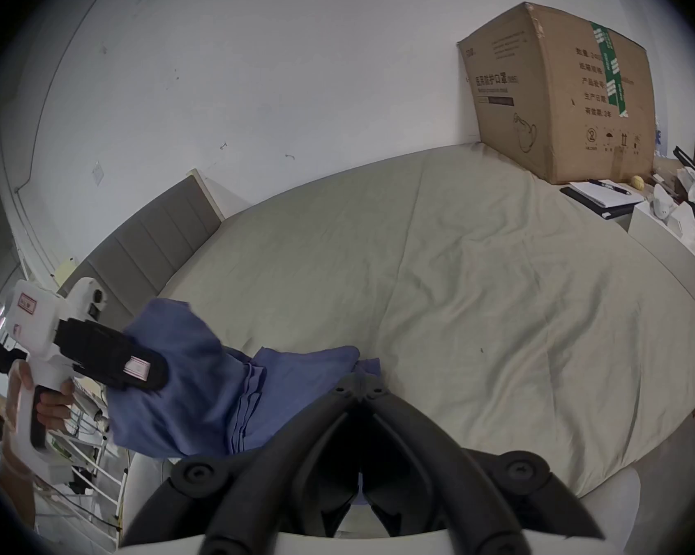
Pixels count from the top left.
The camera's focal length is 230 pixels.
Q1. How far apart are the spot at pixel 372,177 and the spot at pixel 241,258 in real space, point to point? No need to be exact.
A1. 54 centimeters

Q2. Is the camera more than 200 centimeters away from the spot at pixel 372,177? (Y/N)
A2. N

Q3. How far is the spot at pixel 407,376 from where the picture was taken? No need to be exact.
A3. 24 centimeters

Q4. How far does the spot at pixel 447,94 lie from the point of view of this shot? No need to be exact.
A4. 76 centimeters

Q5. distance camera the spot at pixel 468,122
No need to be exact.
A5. 83 centimeters

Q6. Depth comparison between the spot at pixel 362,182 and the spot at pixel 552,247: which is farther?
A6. the spot at pixel 362,182

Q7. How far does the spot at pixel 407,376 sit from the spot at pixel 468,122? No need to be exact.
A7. 112 centimeters

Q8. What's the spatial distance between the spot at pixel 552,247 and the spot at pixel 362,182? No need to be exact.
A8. 66 centimeters

